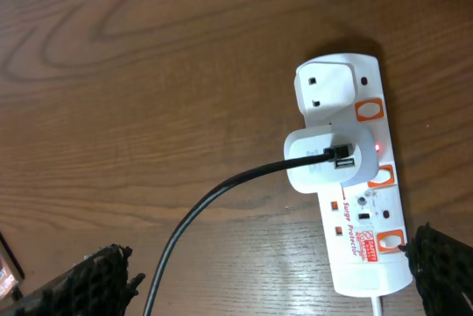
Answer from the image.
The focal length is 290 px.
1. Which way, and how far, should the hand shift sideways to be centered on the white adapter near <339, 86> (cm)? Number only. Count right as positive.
6.5
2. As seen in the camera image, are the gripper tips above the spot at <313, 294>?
yes
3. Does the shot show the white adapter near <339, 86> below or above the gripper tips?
above
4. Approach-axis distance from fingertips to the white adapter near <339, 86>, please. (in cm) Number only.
16.0
